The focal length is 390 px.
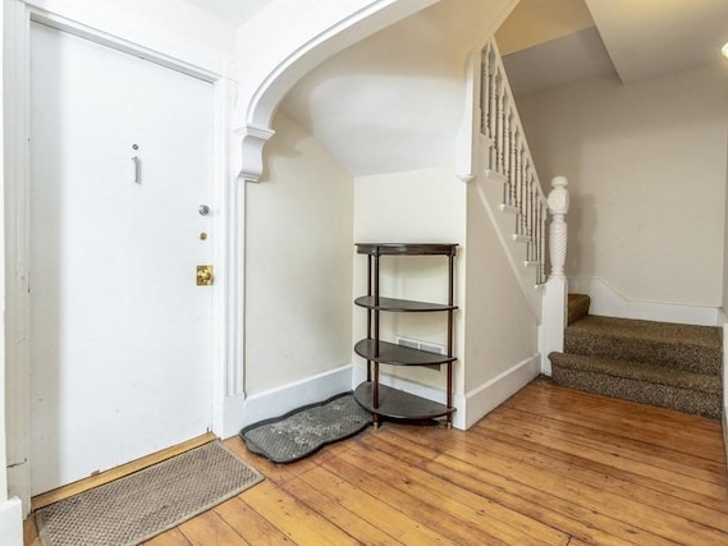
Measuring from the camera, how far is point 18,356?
4.65 feet

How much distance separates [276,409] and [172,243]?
1.06 meters

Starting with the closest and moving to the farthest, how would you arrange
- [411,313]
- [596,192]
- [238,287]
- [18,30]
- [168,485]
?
1. [18,30]
2. [168,485]
3. [238,287]
4. [411,313]
5. [596,192]

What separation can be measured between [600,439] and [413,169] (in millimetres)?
1784

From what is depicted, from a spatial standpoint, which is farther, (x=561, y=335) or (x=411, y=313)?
(x=561, y=335)

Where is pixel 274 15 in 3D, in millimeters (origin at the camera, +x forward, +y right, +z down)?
(1768, -400, -1153)

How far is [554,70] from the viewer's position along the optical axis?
3.62 meters

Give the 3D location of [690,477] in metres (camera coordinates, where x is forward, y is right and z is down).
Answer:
(1.68, 1.42, 0.89)

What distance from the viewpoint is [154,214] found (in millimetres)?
1793

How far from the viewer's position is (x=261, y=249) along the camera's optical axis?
2112 millimetres

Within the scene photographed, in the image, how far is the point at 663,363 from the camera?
266 centimetres

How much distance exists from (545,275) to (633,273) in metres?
0.82

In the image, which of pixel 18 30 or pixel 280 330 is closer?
pixel 18 30

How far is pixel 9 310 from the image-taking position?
1386 mm

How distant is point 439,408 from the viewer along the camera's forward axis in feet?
7.09

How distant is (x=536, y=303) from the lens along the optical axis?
9.83ft

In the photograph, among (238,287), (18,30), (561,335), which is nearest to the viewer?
(18,30)

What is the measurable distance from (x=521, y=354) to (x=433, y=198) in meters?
1.37

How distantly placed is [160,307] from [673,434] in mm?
2726

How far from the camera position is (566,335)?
9.86ft

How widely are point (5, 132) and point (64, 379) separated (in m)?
0.93

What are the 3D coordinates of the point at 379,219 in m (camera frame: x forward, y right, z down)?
(2.49, 0.10, -0.34)

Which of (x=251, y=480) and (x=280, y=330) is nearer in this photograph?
(x=251, y=480)
